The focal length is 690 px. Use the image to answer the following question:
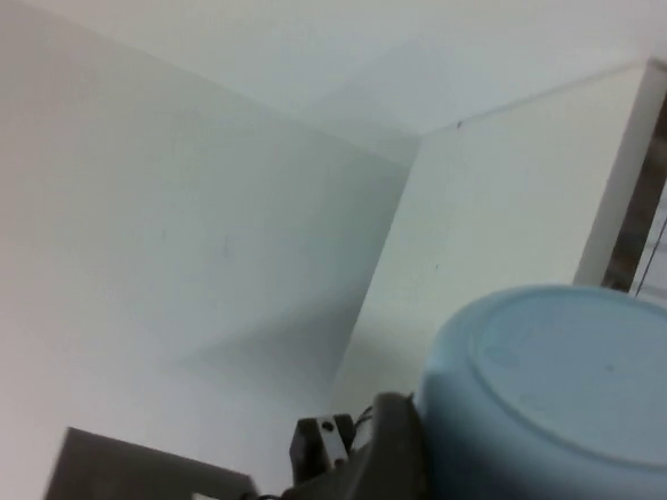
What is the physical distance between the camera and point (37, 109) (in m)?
0.819

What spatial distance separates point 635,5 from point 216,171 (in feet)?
1.813

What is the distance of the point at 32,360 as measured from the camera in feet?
2.739

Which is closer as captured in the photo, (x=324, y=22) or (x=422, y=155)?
(x=324, y=22)

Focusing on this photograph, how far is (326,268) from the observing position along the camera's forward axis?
977mm

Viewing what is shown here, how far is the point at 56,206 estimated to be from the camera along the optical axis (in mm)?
835

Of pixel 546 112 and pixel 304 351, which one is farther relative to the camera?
pixel 304 351

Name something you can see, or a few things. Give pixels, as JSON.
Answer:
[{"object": "cup", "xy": [567, 406]}]

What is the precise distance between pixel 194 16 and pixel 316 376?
513mm

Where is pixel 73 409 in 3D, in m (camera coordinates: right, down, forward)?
(-0.323, 0.199, 0.856)

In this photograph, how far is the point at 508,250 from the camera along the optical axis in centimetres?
67.0

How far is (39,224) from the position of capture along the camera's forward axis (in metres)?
0.829

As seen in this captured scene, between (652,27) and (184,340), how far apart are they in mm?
641

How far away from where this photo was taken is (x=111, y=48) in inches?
33.33

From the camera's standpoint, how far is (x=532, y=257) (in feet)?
2.071

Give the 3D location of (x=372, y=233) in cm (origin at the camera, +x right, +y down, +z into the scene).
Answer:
(5.7, -2.4, 100.4)

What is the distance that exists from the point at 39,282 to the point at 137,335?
13.5 cm
